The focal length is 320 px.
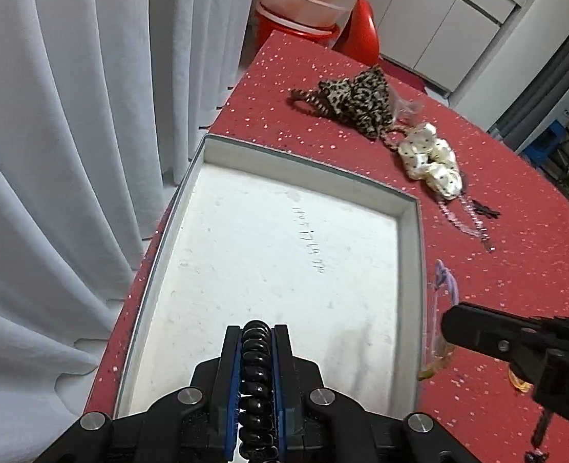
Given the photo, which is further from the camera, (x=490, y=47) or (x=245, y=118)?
(x=490, y=47)

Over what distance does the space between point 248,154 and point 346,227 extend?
0.110 m

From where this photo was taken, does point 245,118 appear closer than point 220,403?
No

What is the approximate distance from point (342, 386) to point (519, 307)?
0.915 ft

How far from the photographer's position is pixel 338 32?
1.003 meters

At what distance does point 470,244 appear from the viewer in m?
0.334

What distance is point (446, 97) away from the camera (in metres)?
1.645

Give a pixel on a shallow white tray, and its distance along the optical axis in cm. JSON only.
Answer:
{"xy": [254, 237], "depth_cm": 25.9}

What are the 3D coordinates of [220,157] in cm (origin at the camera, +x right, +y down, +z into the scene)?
(-5.7, -6.7, 27.6)

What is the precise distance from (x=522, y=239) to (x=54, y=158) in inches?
24.28

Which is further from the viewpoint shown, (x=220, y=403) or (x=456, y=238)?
(x=456, y=238)

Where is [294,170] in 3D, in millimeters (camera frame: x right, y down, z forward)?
(9, -55, 281)

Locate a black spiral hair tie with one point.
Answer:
(257, 395)

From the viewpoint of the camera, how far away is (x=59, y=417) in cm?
43.7

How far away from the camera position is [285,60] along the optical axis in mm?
408

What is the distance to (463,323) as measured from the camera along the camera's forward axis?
0.441ft

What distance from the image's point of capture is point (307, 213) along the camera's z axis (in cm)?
28.3

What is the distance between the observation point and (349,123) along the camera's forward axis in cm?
36.9

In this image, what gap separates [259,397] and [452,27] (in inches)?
72.68
